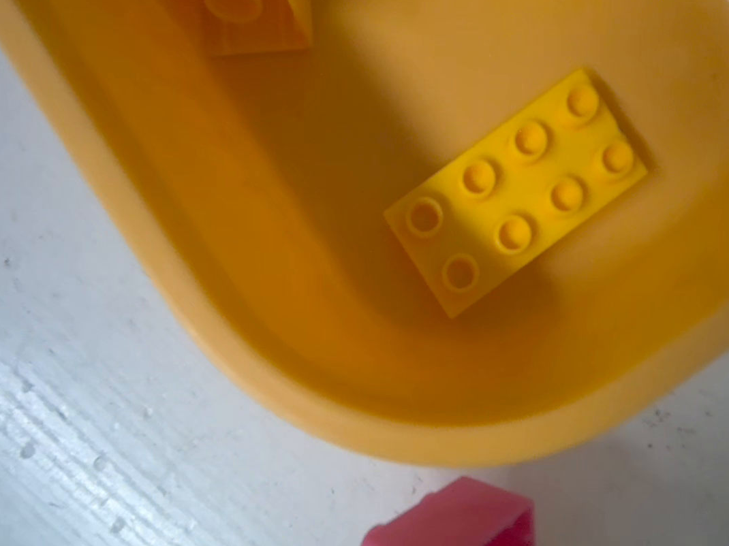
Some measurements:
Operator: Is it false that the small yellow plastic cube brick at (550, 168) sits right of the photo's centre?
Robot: no
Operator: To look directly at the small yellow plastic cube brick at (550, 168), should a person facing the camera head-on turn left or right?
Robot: left
